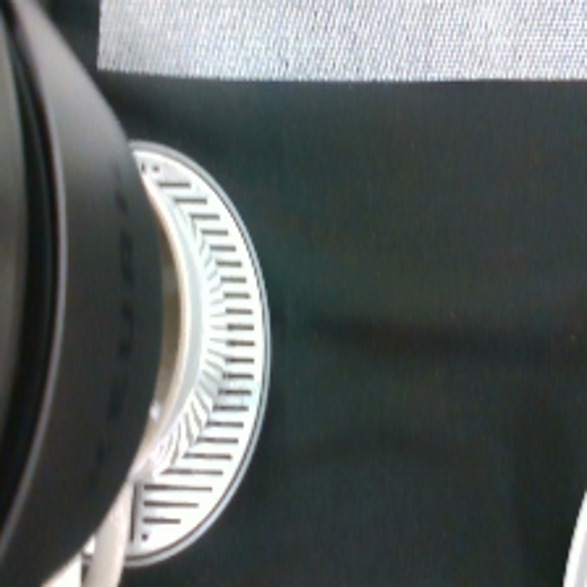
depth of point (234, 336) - 14 inches
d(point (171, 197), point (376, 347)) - 5 inches
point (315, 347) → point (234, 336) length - 2 inches
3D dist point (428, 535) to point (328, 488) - 2 inches
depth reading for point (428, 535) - 14 inches
